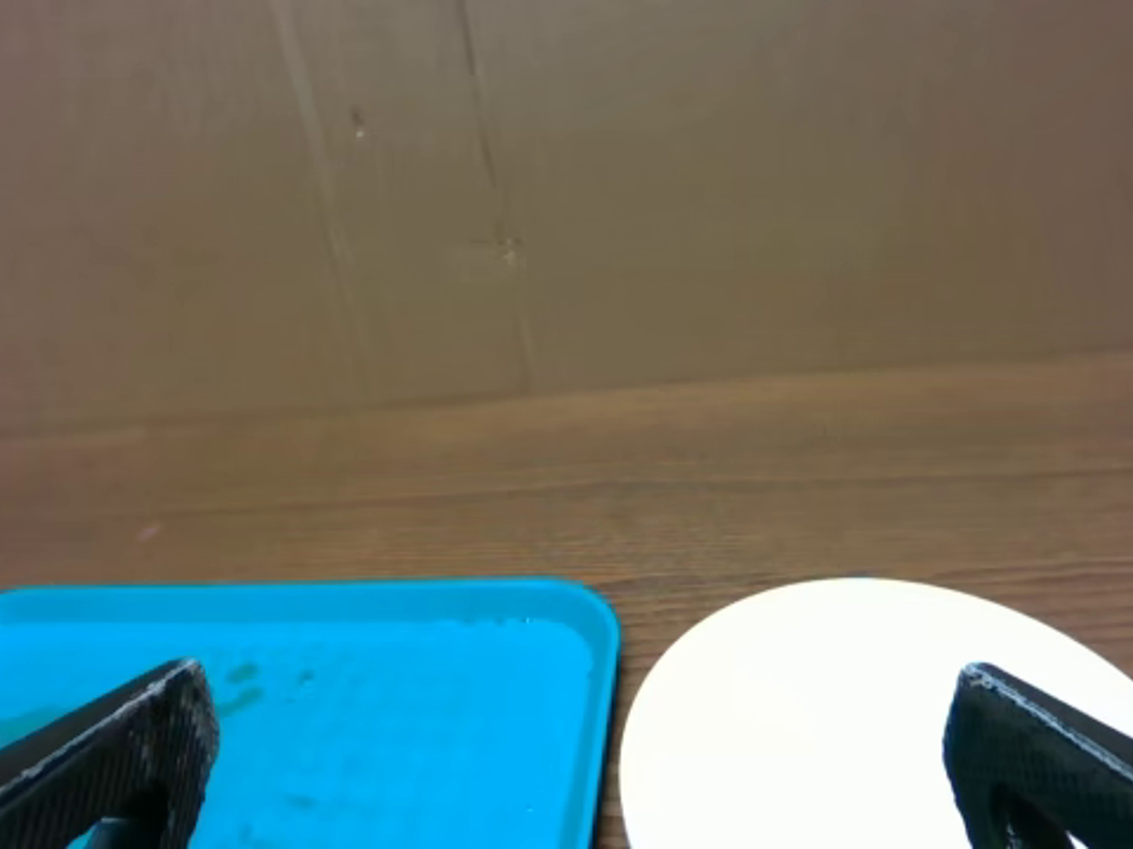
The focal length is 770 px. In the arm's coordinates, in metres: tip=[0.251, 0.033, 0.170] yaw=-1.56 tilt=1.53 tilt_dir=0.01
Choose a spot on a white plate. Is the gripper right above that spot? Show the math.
White plate: pixel (843, 706)
Spot straight below the gripper: below the picture
Offset right in the picture ≈ 0.080 m
Offset up in the picture ≈ 0.149 m
Picture right, in the arm's axes = (cos(yaw), sin(yaw)) = (cos(-1.56), sin(-1.56)) = (0.011, -1.000)
Picture up, in the arm's axes = (-sin(yaw), cos(yaw)) = (1.000, 0.011)
Move = offset right · picture right + offset up · picture up = 0.080 · (0.011, -1.000) + 0.149 · (1.000, 0.011) = (0.150, -0.078) m
New position = tip + move = (0.251, 0.033) + (0.150, -0.078) = (0.401, -0.045) m
Length of the move = √(0.150² + (-0.078)²) = 0.169 m
Lined up (within 0.02 m)? 0.169 ≥ 0.02, so no
